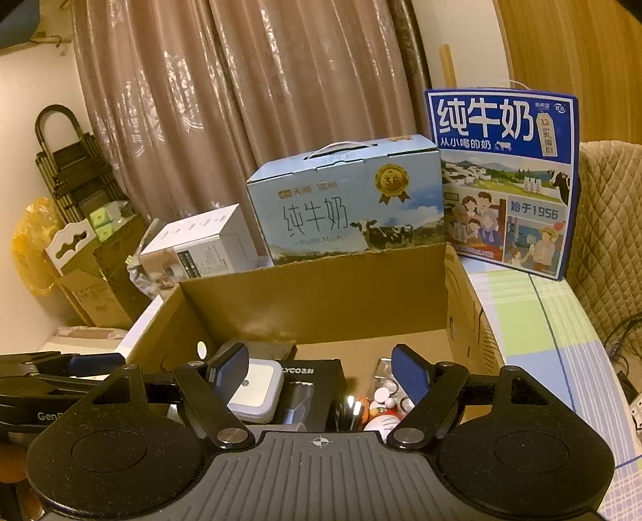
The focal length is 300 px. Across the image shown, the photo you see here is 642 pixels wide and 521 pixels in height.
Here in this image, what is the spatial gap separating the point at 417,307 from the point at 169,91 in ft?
5.12

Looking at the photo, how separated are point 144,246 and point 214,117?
718 mm

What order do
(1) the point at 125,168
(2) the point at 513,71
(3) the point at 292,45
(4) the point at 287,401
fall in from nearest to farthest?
(4) the point at 287,401 → (2) the point at 513,71 → (3) the point at 292,45 → (1) the point at 125,168

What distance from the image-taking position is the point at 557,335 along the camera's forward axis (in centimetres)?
29.0

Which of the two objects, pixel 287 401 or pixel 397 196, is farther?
pixel 397 196

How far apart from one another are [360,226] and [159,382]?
1.234ft

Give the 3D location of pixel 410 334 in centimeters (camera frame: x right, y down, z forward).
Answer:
(11.5, 7.3, 36.7)

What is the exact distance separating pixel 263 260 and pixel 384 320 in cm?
33.1

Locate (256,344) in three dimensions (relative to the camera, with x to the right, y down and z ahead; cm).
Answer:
(-8.2, 8.6, 37.3)

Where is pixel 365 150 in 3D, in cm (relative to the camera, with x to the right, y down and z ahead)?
(6.4, -18.0, 39.8)

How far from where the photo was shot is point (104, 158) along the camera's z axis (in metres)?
1.47

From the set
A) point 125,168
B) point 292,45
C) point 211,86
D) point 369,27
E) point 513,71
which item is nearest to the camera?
point 513,71

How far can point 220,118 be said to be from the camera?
48.76 inches

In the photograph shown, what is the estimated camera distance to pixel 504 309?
0.36 metres

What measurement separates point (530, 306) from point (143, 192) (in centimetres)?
189.4

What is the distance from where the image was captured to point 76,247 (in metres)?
1.11

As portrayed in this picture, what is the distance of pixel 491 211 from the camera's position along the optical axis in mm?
391

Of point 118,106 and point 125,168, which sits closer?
point 118,106

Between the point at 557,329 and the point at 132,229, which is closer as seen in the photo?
the point at 557,329

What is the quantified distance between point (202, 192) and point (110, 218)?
20.96 inches

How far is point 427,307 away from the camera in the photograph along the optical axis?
1.115ft

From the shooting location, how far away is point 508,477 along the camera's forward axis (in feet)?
0.13

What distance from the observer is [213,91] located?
1.15 metres
